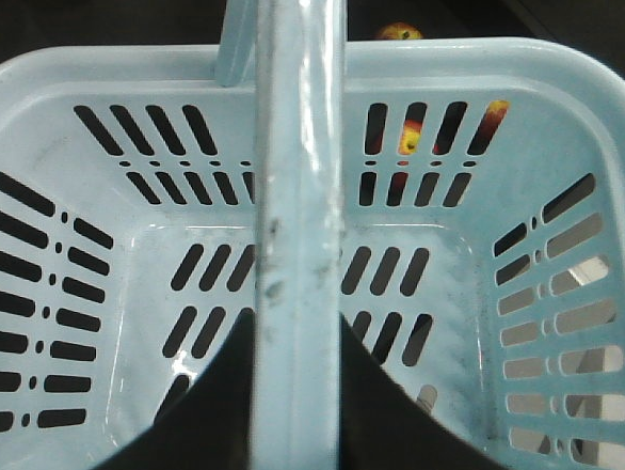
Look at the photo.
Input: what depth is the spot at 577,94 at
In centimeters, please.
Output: It's about 20.4 centimeters away.
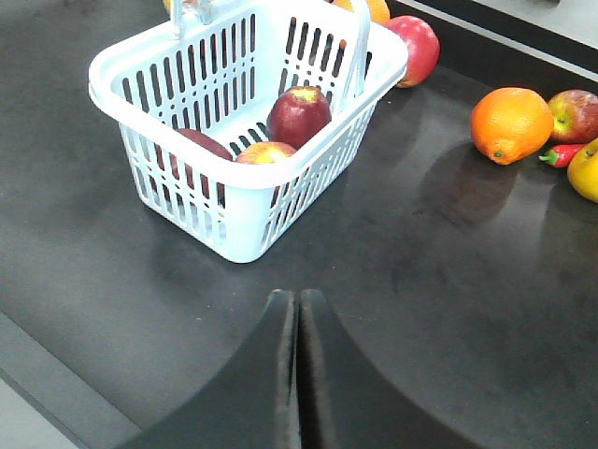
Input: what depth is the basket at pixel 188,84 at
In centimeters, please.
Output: It's about 47.4 centimeters away.
